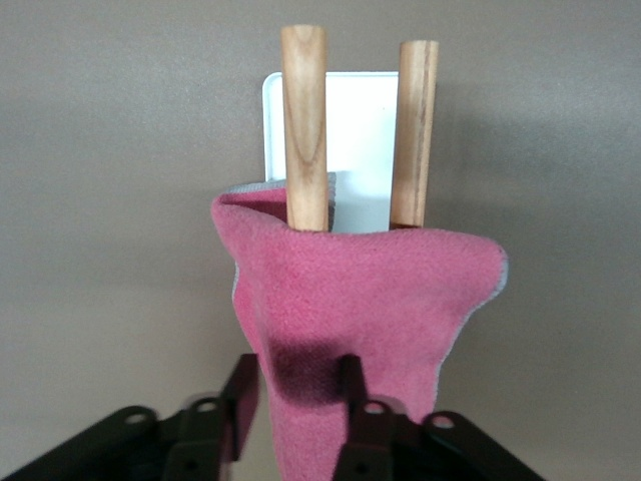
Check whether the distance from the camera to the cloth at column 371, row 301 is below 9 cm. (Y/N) N
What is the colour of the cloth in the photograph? Pink
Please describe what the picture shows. Two wooden rods and a white, rounded-cornered object are partly covered by a pink cloth on a grey surface, with black gripper fingers visible at the bottom.
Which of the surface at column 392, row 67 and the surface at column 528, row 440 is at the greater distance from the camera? surface at column 528, row 440
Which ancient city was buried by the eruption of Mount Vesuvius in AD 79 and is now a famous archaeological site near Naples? Pompeii
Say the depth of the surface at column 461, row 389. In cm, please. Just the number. 31.1
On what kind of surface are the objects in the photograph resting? A plain grey surface
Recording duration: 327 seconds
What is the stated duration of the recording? 327 seconds
